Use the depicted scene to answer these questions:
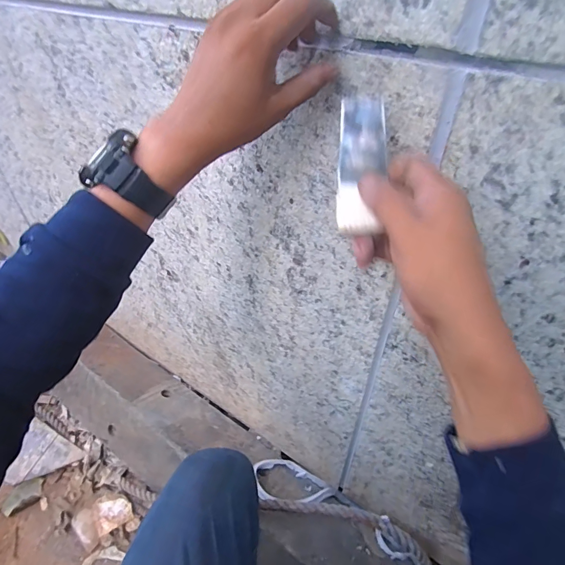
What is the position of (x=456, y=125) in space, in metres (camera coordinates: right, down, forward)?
(0.133, -0.120, 0.284)

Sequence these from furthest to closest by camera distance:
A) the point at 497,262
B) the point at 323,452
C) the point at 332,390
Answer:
the point at 323,452 → the point at 332,390 → the point at 497,262

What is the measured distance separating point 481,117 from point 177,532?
52.8 cm

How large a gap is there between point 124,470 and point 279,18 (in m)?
0.940

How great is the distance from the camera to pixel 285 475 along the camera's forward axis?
2.578 feet

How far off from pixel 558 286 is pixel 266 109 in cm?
27.4

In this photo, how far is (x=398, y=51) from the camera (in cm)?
28.9

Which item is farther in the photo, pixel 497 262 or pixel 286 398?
pixel 286 398

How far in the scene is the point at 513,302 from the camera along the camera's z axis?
0.335m

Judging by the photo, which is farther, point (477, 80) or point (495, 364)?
point (477, 80)

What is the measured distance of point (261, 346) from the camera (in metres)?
0.651

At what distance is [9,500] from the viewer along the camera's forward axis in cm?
85.7

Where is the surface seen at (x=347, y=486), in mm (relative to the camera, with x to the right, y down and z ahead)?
(132, 417, 761)

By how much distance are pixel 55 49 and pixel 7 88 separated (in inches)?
9.24

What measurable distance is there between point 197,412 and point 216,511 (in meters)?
0.452

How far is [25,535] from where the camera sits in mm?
816

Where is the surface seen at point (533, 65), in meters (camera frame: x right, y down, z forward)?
(0.165, -0.142, 0.245)

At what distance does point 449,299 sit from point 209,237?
15.78 inches

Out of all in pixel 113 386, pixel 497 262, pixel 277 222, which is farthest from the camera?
pixel 113 386

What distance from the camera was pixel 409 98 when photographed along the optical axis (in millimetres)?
293

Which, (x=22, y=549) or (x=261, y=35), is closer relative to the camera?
(x=261, y=35)

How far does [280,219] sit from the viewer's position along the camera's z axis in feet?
1.478

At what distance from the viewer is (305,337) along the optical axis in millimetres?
557
